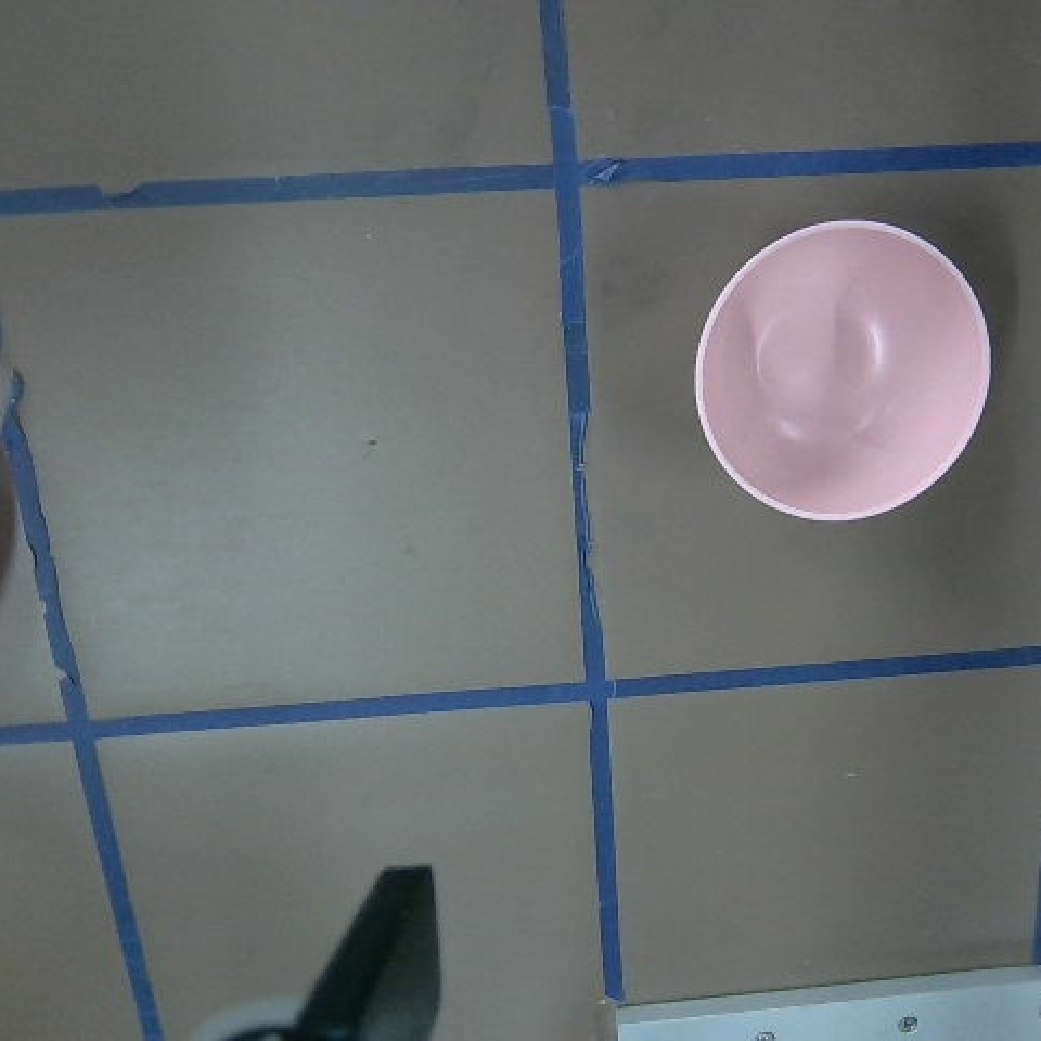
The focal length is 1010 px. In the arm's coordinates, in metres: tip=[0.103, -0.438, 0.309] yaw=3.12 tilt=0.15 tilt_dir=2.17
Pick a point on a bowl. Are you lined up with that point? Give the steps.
Bowl: at (842, 358)
Where the gripper would land: (632, 499)
Offset right in the image: about 0.095 m
Offset up in the image: about 0.062 m
Image right, in the arm's axes = (cos(yaw), sin(yaw)) = (cos(3.12), sin(3.12)) = (-1.000, 0.022)
Image up, in the arm's axes = (-sin(yaw), cos(yaw)) = (-0.022, -1.000)
Move = offset right * image right + offset up * image up = 0.095 * (-1.000, 0.022) + 0.062 * (-0.022, -1.000) = (-0.096, -0.060) m
Target = tip + move = (0.103, -0.438) + (-0.096, -0.060) = (0.007, -0.498) m
Length of the move = sqrt((-0.096)^2 + (-0.060)^2) = 0.113 m
Lined up (within 0.02 m)? 0.113 >= 0.02, so no
